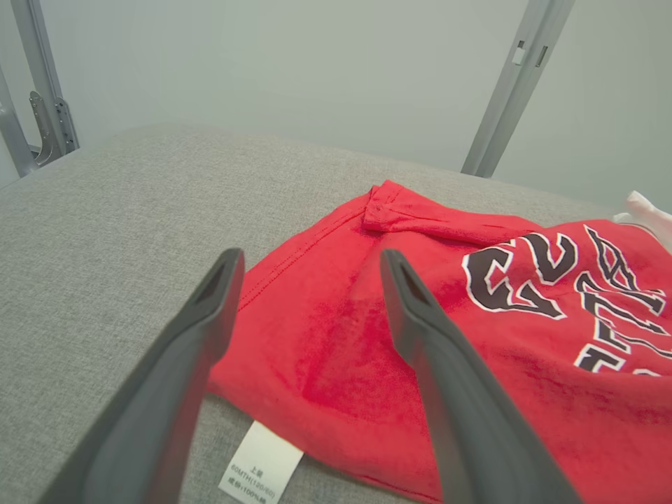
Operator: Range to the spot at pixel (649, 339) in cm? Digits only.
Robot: 22.7
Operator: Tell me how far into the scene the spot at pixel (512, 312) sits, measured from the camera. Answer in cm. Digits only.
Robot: 21.4
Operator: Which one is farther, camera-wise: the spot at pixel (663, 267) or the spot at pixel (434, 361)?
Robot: spot at pixel (663, 267)
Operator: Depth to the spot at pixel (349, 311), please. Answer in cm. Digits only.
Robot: 19.4
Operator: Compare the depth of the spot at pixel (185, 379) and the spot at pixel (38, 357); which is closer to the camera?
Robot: spot at pixel (185, 379)
